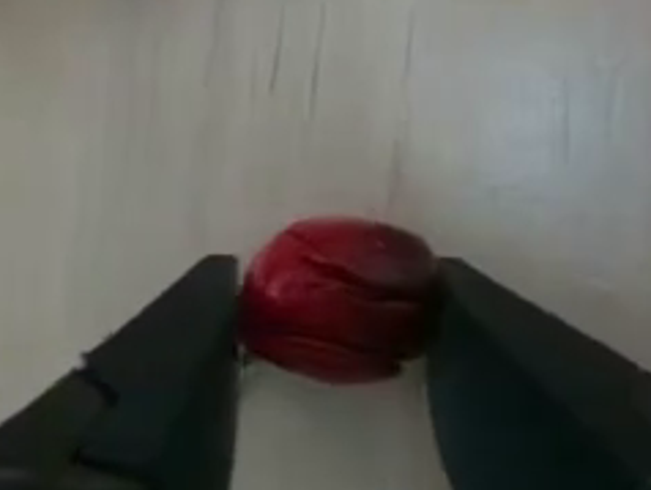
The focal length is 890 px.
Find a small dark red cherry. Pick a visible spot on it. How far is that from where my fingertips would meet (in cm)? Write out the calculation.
Where the fingertips would meet: pixel (332, 295), depth ≈ 11.0 cm
Small dark red cherry: pixel (337, 299), depth ≈ 9.5 cm
Forward = object depth - fingertip depth = 9.5 - 11.0 = -1.5 cm
Right of the fingertips ≈ -0.1 cm
Down from the fingertips ≈ -0.2 cm
Distance = √(forward² + right² + down²) = √((-1.5)² + (-0.1)² + (-0.2)²) = 1.5 cm
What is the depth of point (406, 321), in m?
0.096
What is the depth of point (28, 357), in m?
0.117
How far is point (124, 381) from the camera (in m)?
0.072
